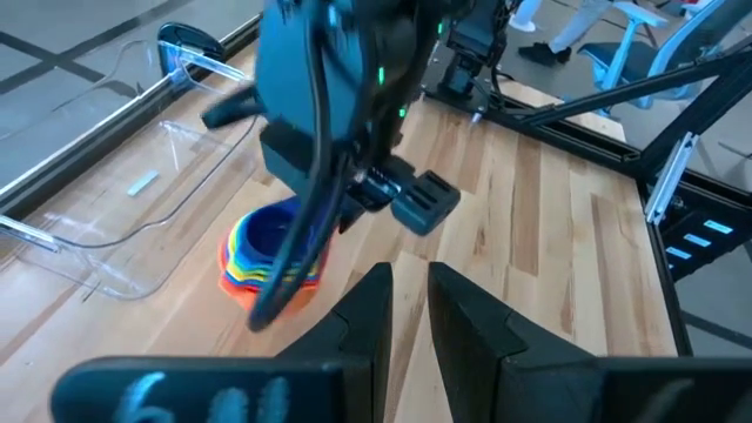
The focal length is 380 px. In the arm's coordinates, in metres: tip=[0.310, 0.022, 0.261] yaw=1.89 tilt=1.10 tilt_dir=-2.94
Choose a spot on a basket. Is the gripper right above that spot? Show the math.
Basket: at (142, 217)
Going straight down, the gripper lands: below the picture
Gap right in the picture ≈ -0.210 m
Gap up in the picture ≈ 0.210 m
Picture right, in the arm's axes = (cos(yaw), sin(yaw)) = (cos(1.89), sin(1.89)) = (-0.314, 0.949)
Picture up, in the arm's axes = (-sin(yaw), cos(yaw)) = (-0.949, -0.314)
Move = gap right * picture right + gap up * picture up = -0.210 * (-0.314, 0.949) + 0.210 * (-0.949, -0.314) = (-0.133, -0.265) m
Goal = tip + move = (0.310, 0.022) + (-0.133, -0.265) = (0.177, -0.243) m
Length of the move = sqrt((-0.133)^2 + (-0.265)^2) = 0.297 m
Lined up (within 0.02 m)? 0.297 >= 0.02, so no
